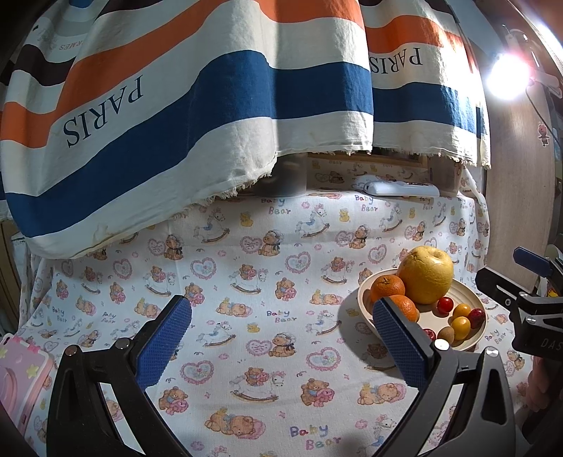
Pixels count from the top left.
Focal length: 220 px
Measured from the camera, the spot at [388, 128] is thirty-one centimetres away.
Measured from the camera, the spot at [304, 414] is thirteen centimetres away.
Measured from the camera, the spot at [112, 113] is sixteen centimetres away.
